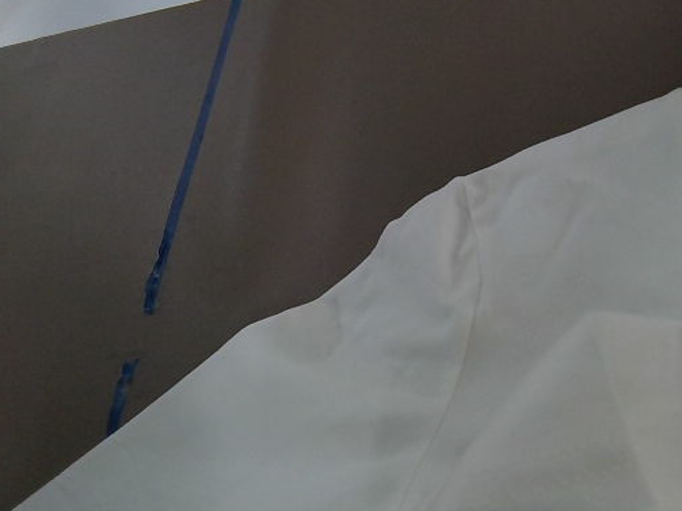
By my estimate, pixel (361, 382) is 30.8 cm from the camera.
By my estimate, pixel (8, 29) is 81.5 cm from the camera.
By my estimate, pixel (90, 144) is 48.6 cm from the camera.
By my estimate, pixel (279, 159) is 39.0 cm from the camera.
